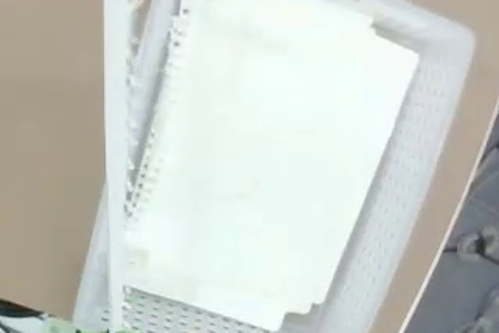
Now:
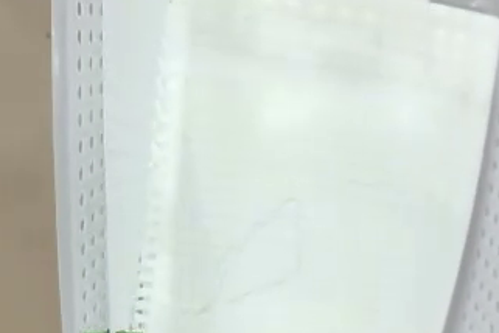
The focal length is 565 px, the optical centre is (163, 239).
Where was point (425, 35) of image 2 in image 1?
[367, 55]
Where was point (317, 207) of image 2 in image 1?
[274, 152]
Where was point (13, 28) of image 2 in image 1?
out of view
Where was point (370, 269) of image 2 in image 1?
[301, 202]
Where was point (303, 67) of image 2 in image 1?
[285, 59]
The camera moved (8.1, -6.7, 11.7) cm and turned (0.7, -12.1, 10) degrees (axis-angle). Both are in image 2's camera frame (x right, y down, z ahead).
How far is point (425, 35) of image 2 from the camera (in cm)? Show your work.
In image 1: (367, 55)
Lens distortion: too large to triangulate
Estimated depth ≈ 24.4 cm
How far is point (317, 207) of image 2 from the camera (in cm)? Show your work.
In image 1: (274, 152)
Lens distortion: small
Corrected for the turn = (274, 152) rotated by (-0.7, 12.1, -10) degrees = (386, 124)
Parallax in y = 124 − 207 = -83 px
Pixels from centre = 124 − 239 = -115 px
Depth = (focal length × move down − pixels from centre × move ahead) / parallax = (565 × (-6.7) − (-115) × 11.7) / (-83) = (-3785.5 − (-1345.5)) / (-83) = -2440 / (-83) = 29.4 cm
